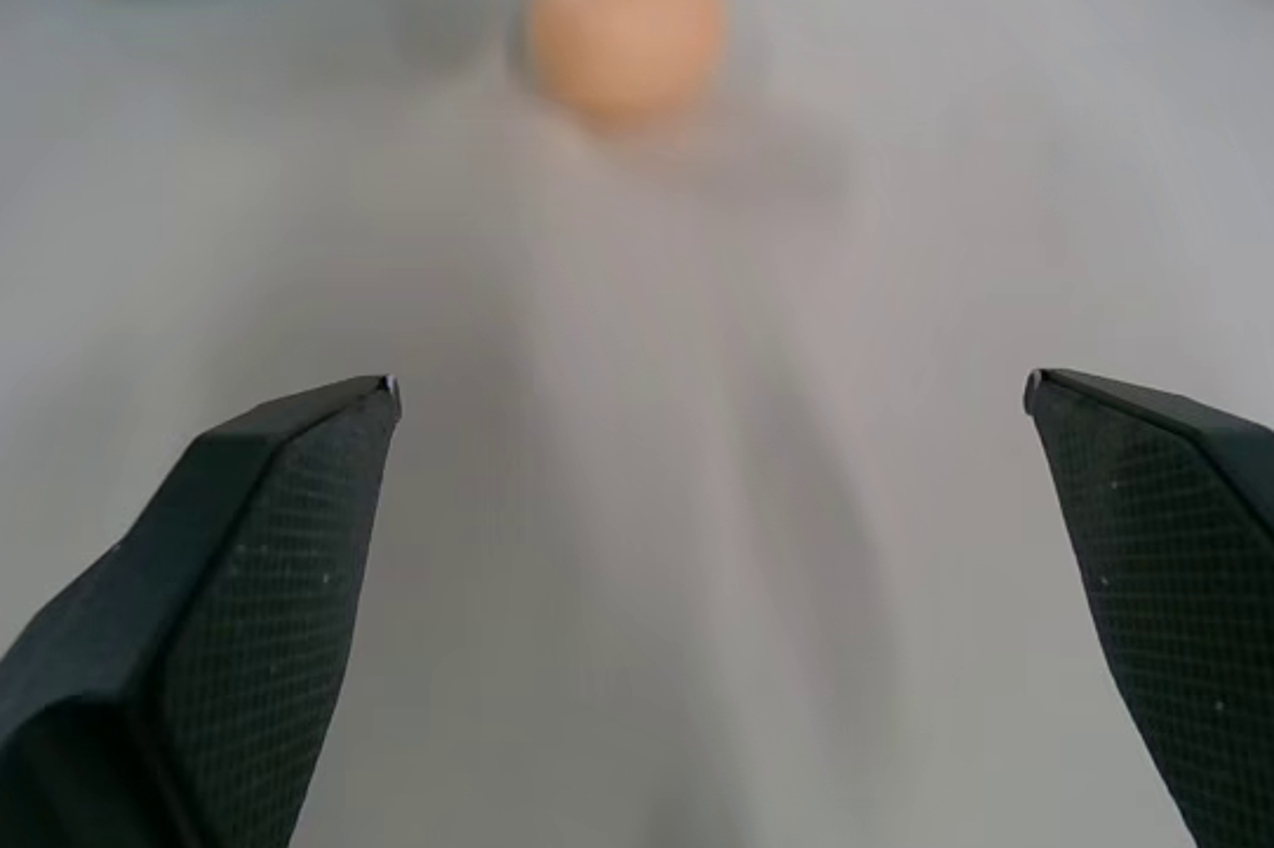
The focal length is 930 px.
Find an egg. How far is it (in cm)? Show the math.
Position in the image: (628, 5)
Edges: (527, 27), (725, 27)
Size in the image = 725 - 527 = 198 px
Actual size ≈ 4.4 cm
Distance from the camera = focal length × actual size / size in the image = 930 × 4.4 / 198 = 20.7 cm
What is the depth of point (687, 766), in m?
0.120
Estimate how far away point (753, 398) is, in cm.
16.6
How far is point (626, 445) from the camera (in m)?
0.155
